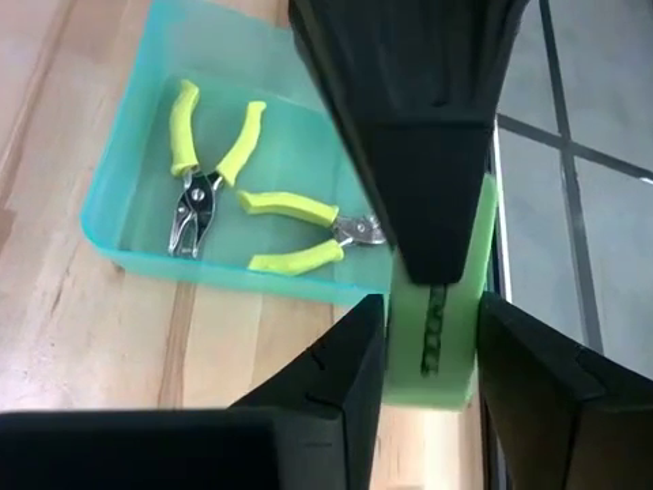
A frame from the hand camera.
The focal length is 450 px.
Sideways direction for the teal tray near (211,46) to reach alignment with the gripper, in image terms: right.
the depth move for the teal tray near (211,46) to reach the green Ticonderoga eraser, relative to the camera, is closer
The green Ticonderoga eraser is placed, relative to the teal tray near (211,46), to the right in this shot.
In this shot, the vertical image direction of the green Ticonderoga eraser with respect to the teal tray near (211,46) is down.
